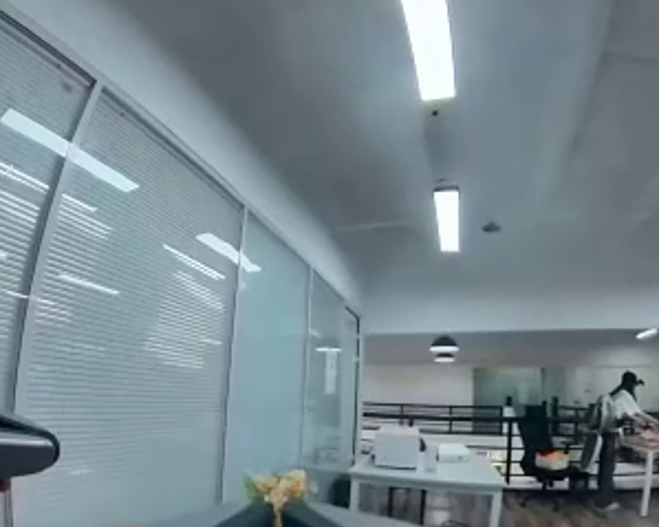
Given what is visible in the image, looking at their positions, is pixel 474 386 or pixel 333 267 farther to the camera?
pixel 474 386

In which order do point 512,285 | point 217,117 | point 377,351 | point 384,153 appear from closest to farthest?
point 217,117
point 384,153
point 512,285
point 377,351

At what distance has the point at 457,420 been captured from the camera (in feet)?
18.773

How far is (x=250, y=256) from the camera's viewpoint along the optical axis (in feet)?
6.764

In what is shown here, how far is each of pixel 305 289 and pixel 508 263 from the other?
130.35 inches

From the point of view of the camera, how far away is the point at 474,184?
155.57 inches

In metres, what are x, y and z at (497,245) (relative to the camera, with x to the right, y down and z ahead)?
(2.443, -0.317, 4.796)

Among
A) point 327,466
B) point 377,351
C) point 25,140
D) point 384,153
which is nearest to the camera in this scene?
point 25,140

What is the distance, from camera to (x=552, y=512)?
8.861 ft

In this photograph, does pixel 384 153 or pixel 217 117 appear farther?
pixel 384 153

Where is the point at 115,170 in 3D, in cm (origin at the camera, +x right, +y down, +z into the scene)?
(-83.0, -40.7, 117.7)

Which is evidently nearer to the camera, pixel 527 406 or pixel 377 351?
pixel 527 406

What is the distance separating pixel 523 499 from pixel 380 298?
3.341 metres

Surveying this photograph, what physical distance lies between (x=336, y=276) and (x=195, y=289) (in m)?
2.364

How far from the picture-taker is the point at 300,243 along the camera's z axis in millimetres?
2937

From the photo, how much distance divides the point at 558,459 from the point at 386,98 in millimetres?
4119

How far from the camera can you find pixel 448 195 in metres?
2.763

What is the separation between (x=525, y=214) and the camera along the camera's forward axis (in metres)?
4.420

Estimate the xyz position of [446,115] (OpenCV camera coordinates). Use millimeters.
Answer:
(1098, -1396, 3095)

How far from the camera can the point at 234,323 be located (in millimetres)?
1796

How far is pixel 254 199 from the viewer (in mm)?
2238

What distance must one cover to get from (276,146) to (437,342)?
4.463 meters

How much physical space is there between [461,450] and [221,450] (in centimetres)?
200.2
